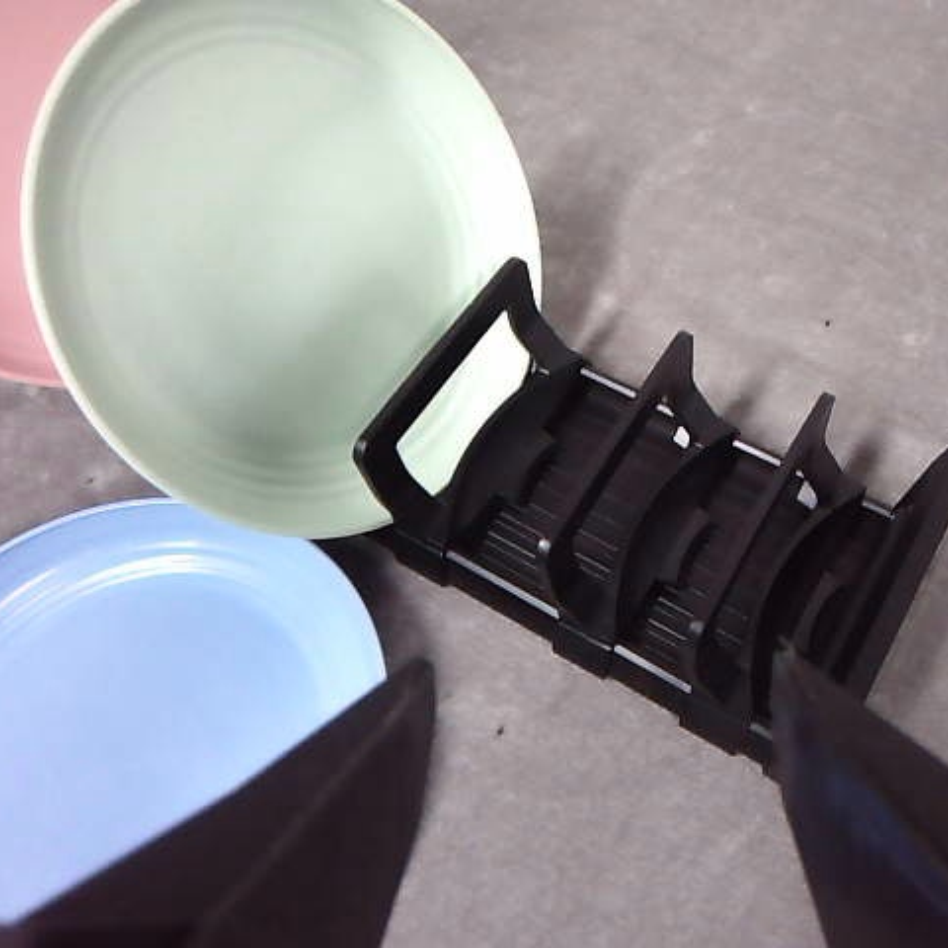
I need the approach-axis distance from the fingertips to the pale green plate at column 277, row 188. Answer: 23.7 cm
what's the side-to-side gap from the fingers to the blue plate at column 151, row 646 Answer: 17.5 cm to the left
Is it a move to the right to line the TCP up with the pale green plate at column 277, row 188? Yes or no? Answer: No
What's the left-right and up-down distance between where the gripper is pointing and the pink plate at column 14, row 44? Answer: 24.2 cm to the left / 10.4 cm up
Would a 8 cm advance of the TCP along its approach vector fall short of the blue plate at column 151, row 646? Yes or no? Answer: Yes
